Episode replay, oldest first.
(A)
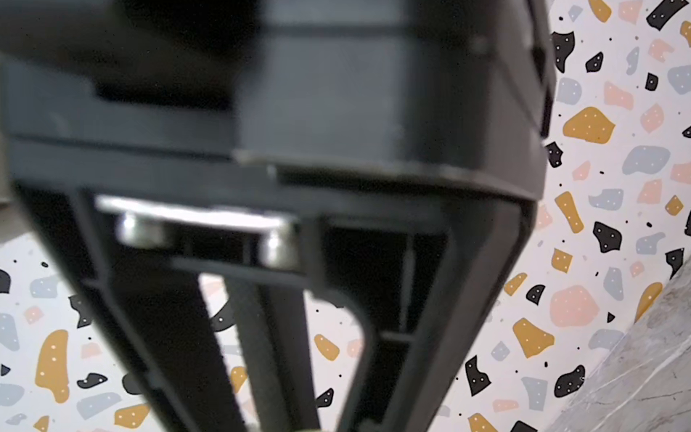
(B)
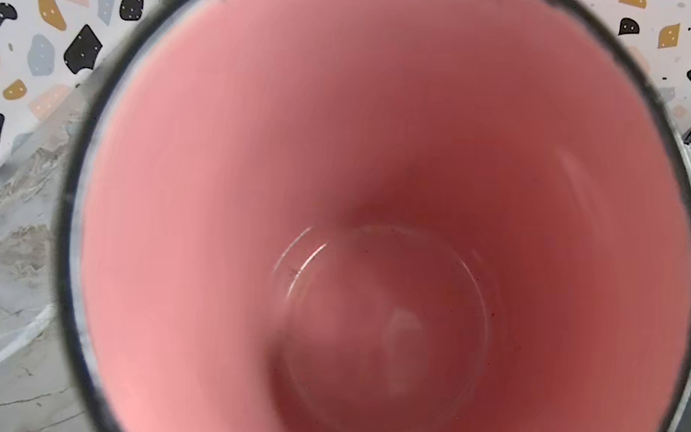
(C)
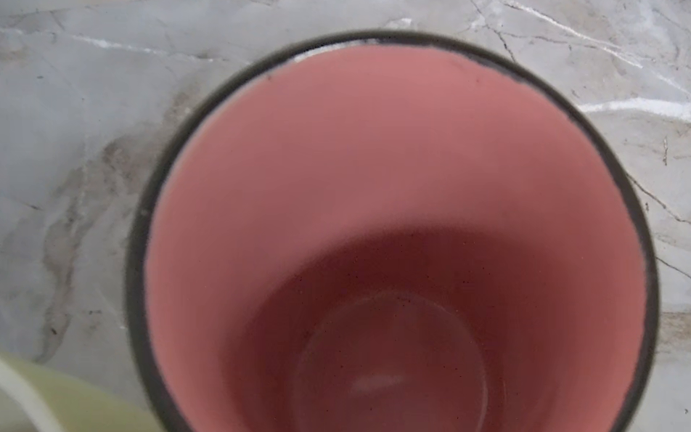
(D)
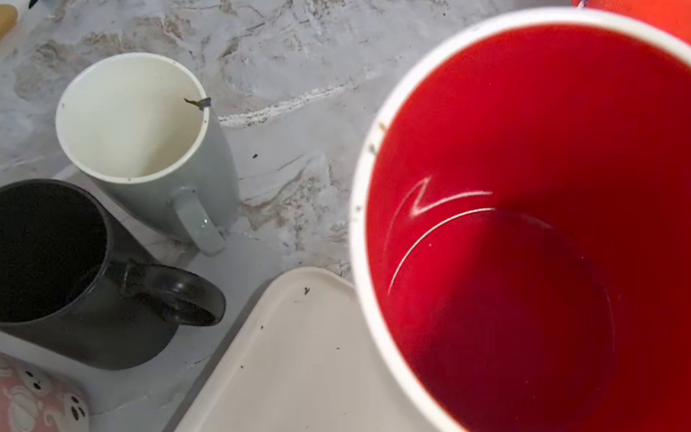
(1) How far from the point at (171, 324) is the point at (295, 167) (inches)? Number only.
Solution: 6
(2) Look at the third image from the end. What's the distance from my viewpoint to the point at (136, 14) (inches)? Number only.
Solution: 29
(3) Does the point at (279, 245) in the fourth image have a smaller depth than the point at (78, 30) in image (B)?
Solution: yes
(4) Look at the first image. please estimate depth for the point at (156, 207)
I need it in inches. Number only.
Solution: 3
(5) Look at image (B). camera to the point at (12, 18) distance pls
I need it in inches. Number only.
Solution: 23
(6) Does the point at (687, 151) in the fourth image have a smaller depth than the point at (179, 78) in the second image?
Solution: no
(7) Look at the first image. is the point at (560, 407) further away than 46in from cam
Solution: no
